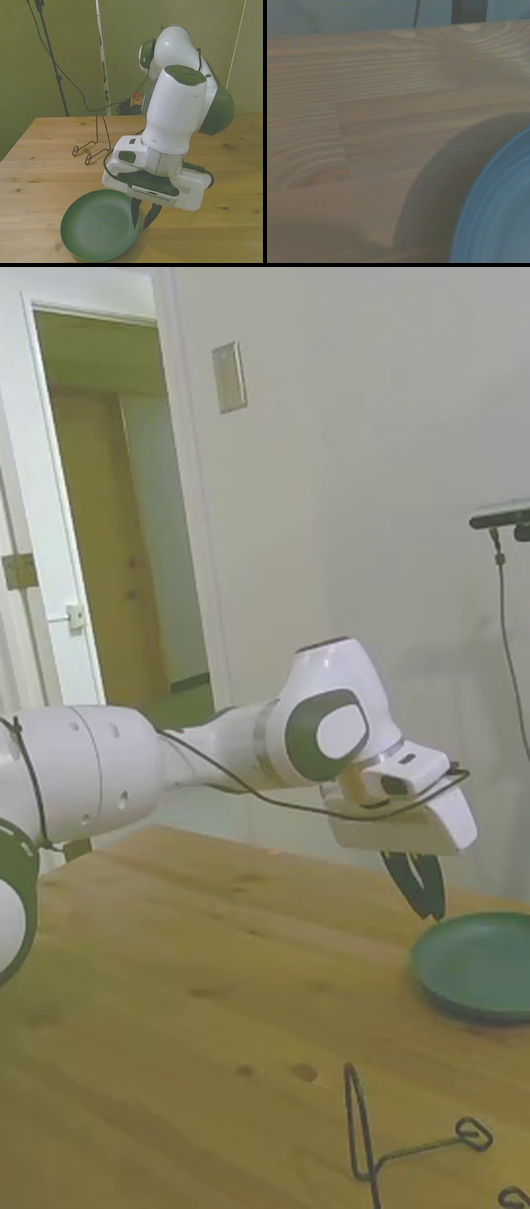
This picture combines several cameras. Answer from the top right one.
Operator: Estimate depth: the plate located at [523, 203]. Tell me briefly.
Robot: Roughly 197 mm from the viewpoint.
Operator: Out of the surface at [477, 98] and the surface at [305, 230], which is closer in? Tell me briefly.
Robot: Should be the surface at [305, 230].
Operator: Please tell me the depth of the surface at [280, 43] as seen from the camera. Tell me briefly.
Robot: Looks like 200 mm.
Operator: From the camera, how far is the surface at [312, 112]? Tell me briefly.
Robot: Its depth is about 194 mm.
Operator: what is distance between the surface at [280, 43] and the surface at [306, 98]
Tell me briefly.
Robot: Best guess: 37 mm.
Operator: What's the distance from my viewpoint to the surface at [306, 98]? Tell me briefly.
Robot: I'd say 195 mm.
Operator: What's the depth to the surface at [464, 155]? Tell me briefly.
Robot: About 208 mm.
